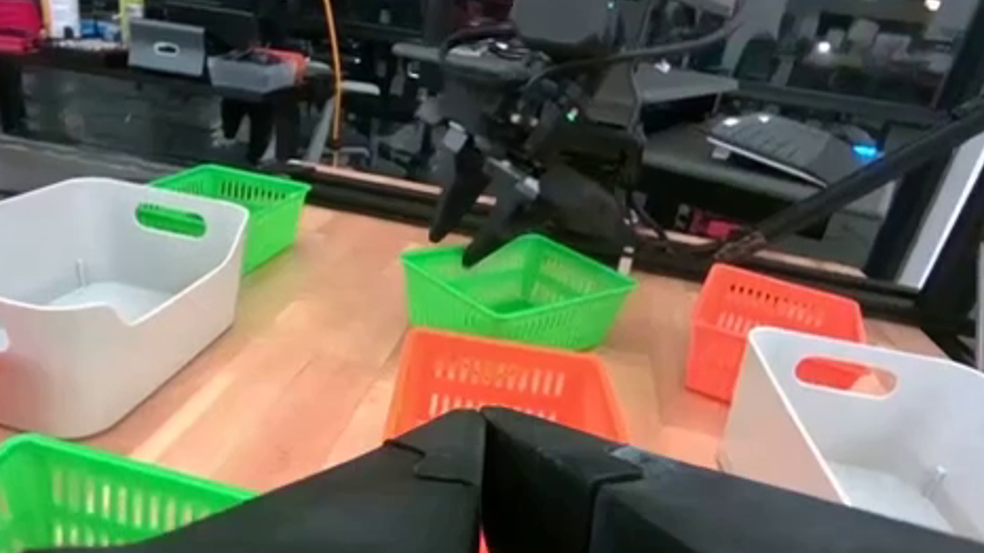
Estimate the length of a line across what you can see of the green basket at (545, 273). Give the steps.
True size ≈ 16.5 cm
Opposite edges: (404, 268), (621, 303)
Size in pixels = √((621 - 404)² + (303 - 268)²) = 220 px
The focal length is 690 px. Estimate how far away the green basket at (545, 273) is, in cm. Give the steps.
Depth = focal length × true size / size in pixels = 690 × 16.5 / 220 = 51.8 cm
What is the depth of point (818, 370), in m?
0.420
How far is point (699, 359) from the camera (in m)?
0.482
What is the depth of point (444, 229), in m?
0.551
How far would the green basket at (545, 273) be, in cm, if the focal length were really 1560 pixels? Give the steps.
Depth = focal length × true size / size in pixels = 1560 × 16.5 / 220 = 117.0 cm
